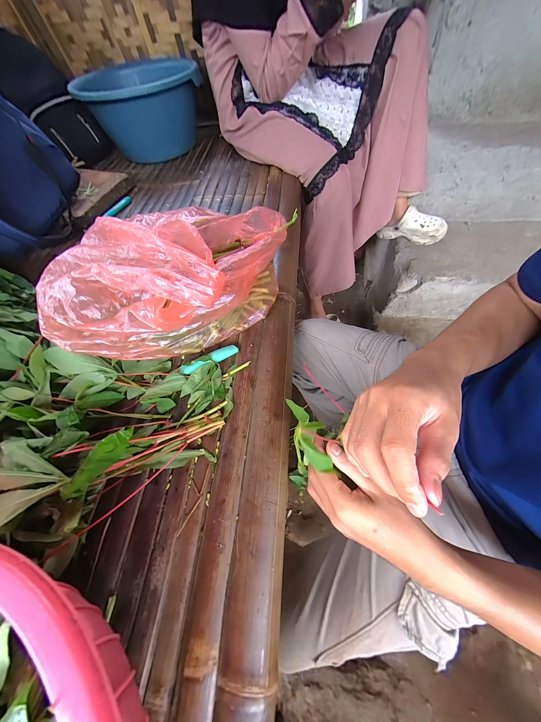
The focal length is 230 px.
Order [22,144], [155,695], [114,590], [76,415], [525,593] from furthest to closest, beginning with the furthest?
[22,144] → [76,415] → [114,590] → [155,695] → [525,593]

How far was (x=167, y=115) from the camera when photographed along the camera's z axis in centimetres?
67.0

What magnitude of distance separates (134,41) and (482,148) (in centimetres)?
118.6

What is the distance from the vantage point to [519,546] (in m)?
0.257

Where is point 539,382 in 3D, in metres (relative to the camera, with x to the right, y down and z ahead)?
(0.263, 0.021, 0.223)

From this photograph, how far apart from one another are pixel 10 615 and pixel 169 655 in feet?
0.611

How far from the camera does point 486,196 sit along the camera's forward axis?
817mm

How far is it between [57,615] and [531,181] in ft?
4.623

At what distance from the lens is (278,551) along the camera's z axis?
28.5 centimetres

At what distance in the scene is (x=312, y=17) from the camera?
0.461 m

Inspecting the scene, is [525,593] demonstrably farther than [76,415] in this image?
No

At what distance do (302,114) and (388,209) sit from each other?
1.418 ft

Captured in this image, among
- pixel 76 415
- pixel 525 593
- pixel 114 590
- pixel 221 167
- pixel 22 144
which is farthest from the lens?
pixel 221 167

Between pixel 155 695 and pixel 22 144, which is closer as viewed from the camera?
pixel 155 695

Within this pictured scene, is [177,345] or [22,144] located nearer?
[177,345]

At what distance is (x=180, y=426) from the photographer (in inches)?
13.45

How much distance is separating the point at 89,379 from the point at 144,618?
318mm

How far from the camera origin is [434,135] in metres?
0.861

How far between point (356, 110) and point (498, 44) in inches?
20.51

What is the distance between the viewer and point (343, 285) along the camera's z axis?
881 mm

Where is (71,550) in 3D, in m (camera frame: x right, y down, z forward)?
(-0.240, 0.228, 0.274)

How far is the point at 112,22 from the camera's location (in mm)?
696

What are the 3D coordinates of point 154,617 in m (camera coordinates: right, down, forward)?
(-0.127, 0.280, 0.249)
